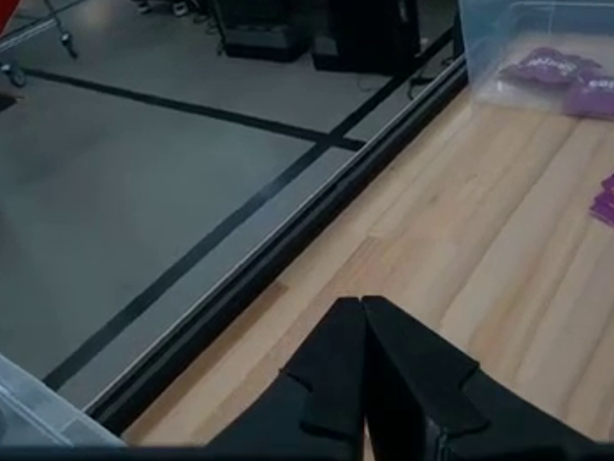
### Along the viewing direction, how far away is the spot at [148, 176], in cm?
I'd say 231.5 cm.

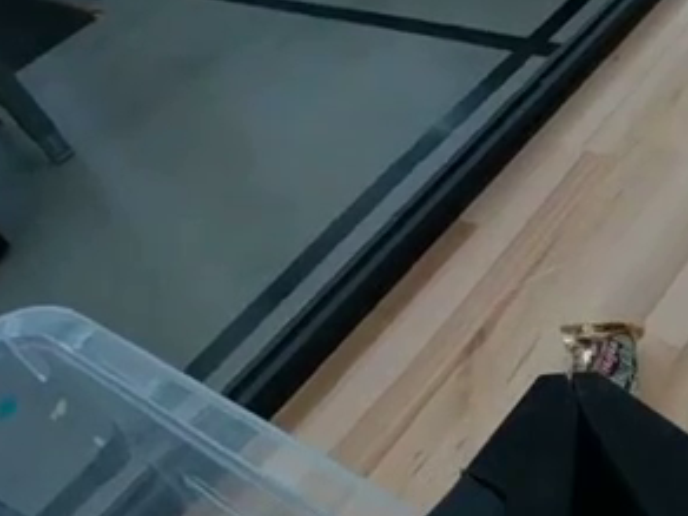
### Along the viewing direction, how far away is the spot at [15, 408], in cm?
I'd say 26.2 cm.

